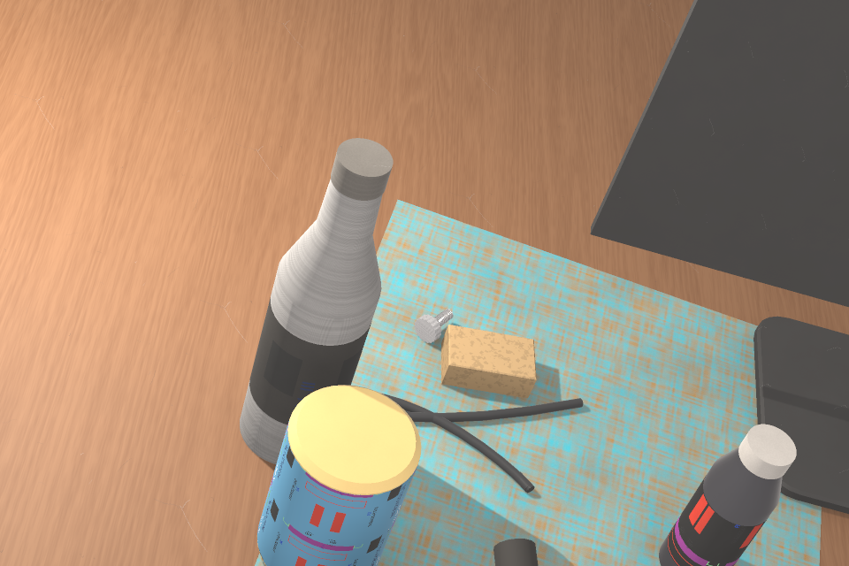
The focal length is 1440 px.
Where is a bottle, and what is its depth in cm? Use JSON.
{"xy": [319, 300], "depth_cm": 79.2}
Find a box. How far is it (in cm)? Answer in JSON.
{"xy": [488, 362], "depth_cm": 96.5}
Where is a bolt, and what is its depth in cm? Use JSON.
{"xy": [432, 325], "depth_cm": 98.0}
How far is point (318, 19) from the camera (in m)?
1.22
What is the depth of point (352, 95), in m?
1.16
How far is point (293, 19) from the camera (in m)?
1.21
